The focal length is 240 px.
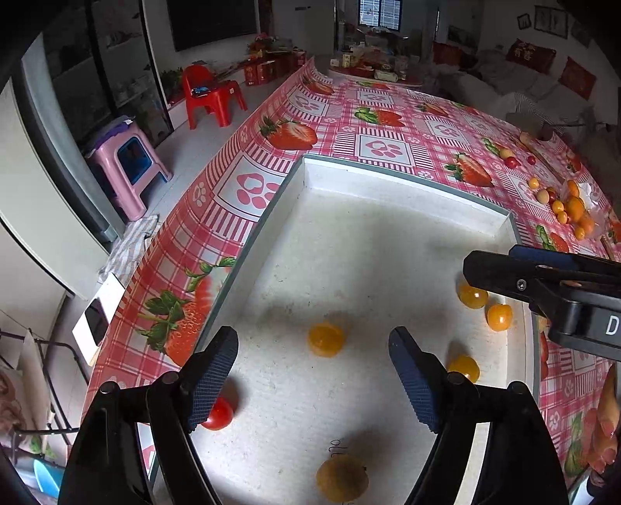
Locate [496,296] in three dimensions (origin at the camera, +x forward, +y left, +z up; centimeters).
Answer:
(15.8, -15.5, -2.6)

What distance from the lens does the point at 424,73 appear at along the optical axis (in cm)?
246.2

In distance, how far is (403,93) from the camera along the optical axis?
44.5cm

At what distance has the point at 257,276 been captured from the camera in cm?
16.8

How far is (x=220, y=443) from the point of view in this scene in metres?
0.11

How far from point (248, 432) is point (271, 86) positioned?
296.3cm

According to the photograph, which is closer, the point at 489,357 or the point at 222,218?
the point at 489,357

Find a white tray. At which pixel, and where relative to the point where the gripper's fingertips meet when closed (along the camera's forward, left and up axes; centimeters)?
(407, 183), offset (6.2, -8.4, 10.8)

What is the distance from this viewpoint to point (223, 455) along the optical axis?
0.10 m

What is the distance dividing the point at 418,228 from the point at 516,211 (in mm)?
181

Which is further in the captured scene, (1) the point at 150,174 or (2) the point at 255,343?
(1) the point at 150,174

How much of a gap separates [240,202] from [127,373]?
0.17 meters

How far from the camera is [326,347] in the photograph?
0.13 m

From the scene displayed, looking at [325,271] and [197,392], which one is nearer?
[197,392]

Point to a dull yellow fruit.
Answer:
[341,479]

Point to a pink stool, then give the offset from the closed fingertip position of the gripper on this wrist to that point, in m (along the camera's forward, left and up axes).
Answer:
(128, 171), offset (0.765, 0.954, 0.525)

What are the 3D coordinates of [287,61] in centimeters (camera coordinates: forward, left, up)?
(241.6, 35.0, 282.1)

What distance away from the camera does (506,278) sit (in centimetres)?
8.6

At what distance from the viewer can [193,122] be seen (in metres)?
1.51

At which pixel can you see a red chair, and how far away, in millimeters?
(209,94), 1304 millimeters

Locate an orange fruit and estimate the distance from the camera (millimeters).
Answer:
(326, 339), 129 millimeters

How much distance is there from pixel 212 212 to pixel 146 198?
129.1 centimetres
